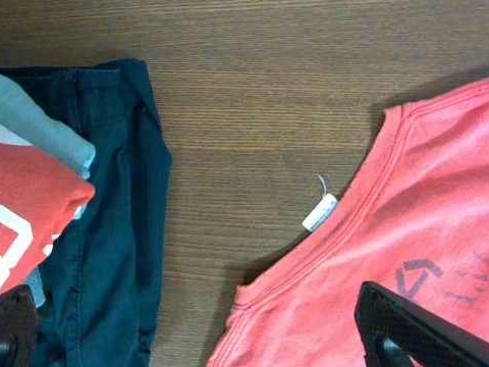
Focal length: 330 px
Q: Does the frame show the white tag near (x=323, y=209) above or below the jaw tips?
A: In the frame, the white tag near (x=323, y=209) is above the jaw tips.
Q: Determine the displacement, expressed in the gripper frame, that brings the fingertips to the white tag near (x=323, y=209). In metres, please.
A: The hand-frame displacement from the fingertips to the white tag near (x=323, y=209) is 0.099 m right, 0.061 m down and 0.156 m forward.
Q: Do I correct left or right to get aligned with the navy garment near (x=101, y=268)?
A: Easy: left.
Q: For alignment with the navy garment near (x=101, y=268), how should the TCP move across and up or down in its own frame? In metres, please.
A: Move the gripper 0.068 m left and 0.083 m down.
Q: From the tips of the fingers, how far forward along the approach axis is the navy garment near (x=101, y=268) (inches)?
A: 4.4 in forward.
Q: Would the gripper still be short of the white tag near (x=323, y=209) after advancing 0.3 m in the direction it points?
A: no
